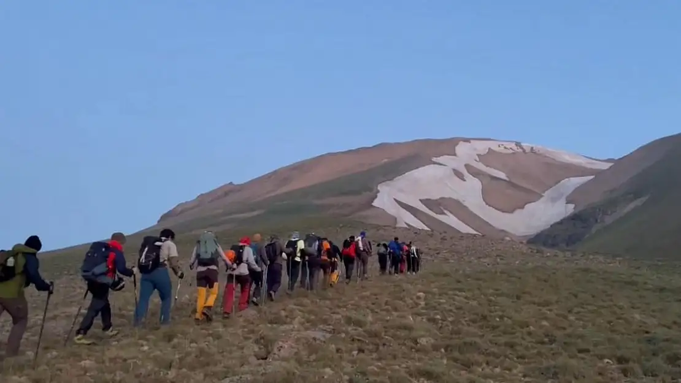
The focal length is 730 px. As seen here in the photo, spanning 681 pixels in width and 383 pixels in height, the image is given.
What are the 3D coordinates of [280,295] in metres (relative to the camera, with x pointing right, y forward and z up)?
(-1.58, 19.17, -2.75)

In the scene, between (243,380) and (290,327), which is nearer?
(243,380)

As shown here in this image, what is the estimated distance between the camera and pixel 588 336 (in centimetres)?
1511

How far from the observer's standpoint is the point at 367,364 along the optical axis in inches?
459

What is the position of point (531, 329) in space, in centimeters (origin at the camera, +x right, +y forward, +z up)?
(407, 1548, -294)

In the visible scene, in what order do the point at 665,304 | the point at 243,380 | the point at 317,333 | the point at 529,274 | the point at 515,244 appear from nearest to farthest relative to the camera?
the point at 243,380, the point at 317,333, the point at 665,304, the point at 529,274, the point at 515,244

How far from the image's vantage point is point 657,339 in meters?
14.8

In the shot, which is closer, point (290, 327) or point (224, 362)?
point (224, 362)

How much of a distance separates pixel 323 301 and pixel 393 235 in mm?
29609

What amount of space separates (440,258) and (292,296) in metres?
19.2

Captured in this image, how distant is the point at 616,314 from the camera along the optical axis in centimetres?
1808

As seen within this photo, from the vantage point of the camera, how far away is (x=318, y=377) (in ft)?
34.8

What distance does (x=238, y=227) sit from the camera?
202 ft

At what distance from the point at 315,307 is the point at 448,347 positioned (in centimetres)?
387

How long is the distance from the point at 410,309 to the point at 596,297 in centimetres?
660

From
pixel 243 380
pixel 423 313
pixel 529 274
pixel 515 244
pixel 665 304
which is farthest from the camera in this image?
pixel 515 244

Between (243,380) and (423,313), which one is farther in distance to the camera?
(423,313)

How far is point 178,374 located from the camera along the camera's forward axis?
10547 mm

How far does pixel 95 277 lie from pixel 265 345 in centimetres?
323

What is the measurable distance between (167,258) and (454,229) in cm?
5509

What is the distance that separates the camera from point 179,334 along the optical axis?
1292 centimetres

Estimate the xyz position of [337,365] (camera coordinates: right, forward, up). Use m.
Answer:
(-0.04, 11.52, -2.76)

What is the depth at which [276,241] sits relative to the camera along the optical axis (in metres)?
18.1
